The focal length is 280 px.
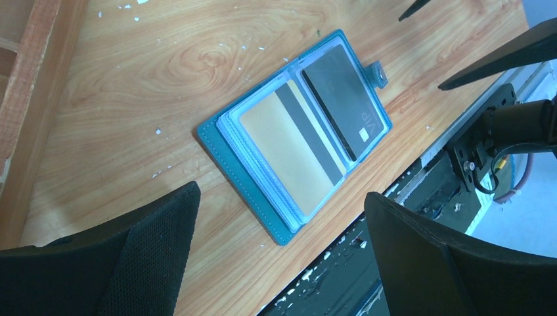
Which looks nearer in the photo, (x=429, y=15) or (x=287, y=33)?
(x=287, y=33)

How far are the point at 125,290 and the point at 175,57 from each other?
0.459 feet

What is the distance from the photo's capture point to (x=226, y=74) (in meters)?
0.19

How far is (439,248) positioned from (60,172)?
0.17m

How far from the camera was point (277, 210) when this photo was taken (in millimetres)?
198

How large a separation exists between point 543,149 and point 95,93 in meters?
0.43

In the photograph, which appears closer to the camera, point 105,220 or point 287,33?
point 105,220

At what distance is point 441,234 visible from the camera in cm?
8.8

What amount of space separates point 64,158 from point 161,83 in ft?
0.21

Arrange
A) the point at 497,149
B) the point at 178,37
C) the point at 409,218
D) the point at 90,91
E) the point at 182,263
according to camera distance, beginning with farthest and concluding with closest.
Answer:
the point at 497,149, the point at 178,37, the point at 90,91, the point at 182,263, the point at 409,218

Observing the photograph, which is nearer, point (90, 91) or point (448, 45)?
point (90, 91)

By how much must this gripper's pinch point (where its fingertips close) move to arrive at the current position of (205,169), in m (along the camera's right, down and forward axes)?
(-0.049, -0.013, 0.033)

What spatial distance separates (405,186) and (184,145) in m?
0.22

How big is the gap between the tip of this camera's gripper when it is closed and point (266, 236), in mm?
65

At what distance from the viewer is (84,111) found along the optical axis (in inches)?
5.88

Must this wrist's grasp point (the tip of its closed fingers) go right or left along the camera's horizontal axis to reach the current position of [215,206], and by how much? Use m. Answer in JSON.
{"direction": "left", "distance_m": 0.043}

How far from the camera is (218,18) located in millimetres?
191

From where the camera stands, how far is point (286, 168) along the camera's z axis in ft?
0.65

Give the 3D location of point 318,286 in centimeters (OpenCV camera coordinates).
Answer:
(2.8, 10.0, 22.5)

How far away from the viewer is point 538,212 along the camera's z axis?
464 millimetres

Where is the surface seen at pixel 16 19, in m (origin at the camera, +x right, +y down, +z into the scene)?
(-0.125, -0.066, 0.132)

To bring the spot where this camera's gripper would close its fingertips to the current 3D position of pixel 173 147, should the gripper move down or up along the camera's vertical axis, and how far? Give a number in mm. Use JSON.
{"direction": "up", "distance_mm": 27}

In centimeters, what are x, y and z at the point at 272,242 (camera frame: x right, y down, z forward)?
(-0.8, 5.9, 20.5)

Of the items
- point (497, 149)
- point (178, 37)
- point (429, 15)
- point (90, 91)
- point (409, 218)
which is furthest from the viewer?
point (497, 149)

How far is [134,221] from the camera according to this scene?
0.10 m

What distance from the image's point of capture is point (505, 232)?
15.56 inches

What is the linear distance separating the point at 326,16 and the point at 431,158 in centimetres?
19.3
